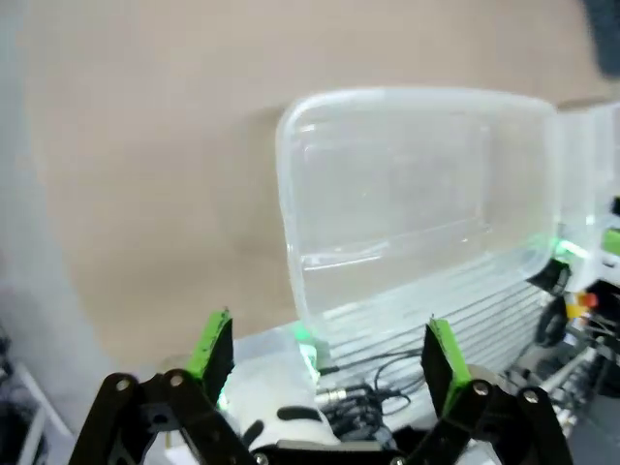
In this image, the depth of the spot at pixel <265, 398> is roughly 417 millimeters.
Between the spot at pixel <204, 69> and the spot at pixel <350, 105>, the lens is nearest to the spot at pixel <204, 69>.
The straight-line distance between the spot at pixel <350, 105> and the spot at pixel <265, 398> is 366 millimeters.
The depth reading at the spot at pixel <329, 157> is 359 millimeters.
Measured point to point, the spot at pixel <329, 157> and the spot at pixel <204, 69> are 155 millimeters apart.
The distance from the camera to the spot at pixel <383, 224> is 401 millimeters.
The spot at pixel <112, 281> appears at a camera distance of 322 millimeters.
